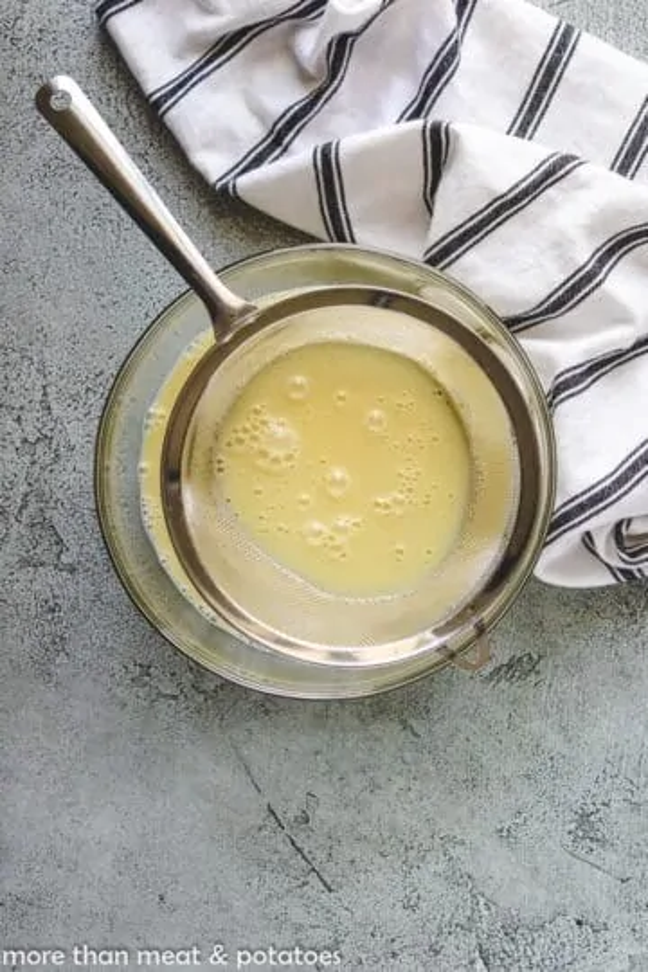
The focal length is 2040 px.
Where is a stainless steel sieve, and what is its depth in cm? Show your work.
Location: (279, 332)
Endpoints: (42, 89), (490, 623)
Span in the image = sqrt((490 - 42)**2 + (623 - 89)**2) = 697 px
True span ~ 34.6 cm
Distance = focal length * true span / span in the image = 2040 * 34.6 / 697 = 101.3 cm
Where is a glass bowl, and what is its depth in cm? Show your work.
Location: (171, 580)
Endpoints: (175, 645), (441, 278)
Span in the image = sqrt((441 - 175)**2 + (645 - 278)**2) = 453 px
True span ~ 23.1 cm
Distance = focal length * true span / span in the image = 2040 * 23.1 / 453 = 104.0 cm
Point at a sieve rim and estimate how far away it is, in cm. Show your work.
Location: (506, 557)
Endpoints: (161, 463), (549, 510)
Span in the image = sqrt((549 - 161)**2 + (510 - 463)**2) = 391 px
True span ~ 19.4 cm
Distance = focal length * true span / span in the image = 2040 * 19.4 / 391 = 101.2 cm
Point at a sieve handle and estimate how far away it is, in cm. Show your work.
Location: (135, 195)
Endpoints: (47, 83), (236, 323)
Span in the image = sqrt((236 - 47)**2 + (323 - 83)**2) = 305 px
True span ~ 14.3 cm
Distance = focal length * true span / span in the image = 2040 * 14.3 / 305 = 95.6 cm
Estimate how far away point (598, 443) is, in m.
1.050
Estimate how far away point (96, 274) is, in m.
1.093
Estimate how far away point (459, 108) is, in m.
1.077
